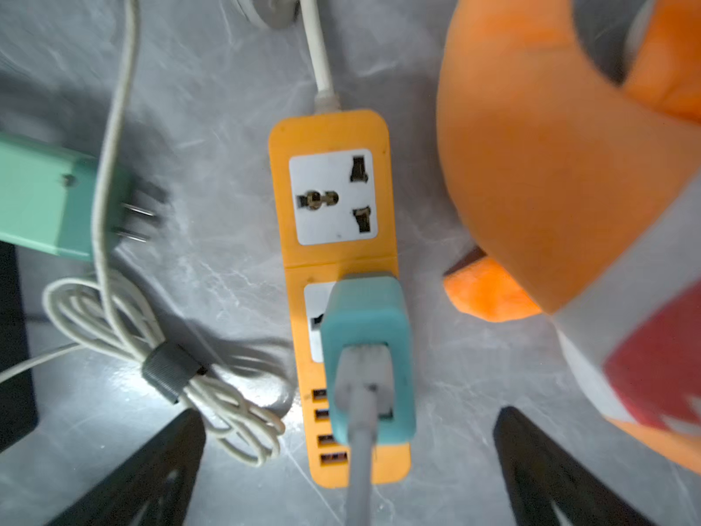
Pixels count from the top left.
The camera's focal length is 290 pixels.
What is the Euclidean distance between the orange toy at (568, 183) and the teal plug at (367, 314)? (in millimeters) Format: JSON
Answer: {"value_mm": 77}
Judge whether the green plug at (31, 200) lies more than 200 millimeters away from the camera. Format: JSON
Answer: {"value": false}
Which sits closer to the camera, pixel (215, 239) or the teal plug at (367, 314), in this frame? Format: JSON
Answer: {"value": "teal plug at (367, 314)"}
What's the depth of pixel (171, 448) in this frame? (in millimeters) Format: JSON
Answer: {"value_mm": 86}
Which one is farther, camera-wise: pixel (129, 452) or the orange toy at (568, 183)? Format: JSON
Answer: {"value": "pixel (129, 452)"}
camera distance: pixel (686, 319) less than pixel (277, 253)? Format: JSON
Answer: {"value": true}
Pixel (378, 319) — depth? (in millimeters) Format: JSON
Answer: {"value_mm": 87}
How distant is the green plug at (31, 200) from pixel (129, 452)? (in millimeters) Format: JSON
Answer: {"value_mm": 140}
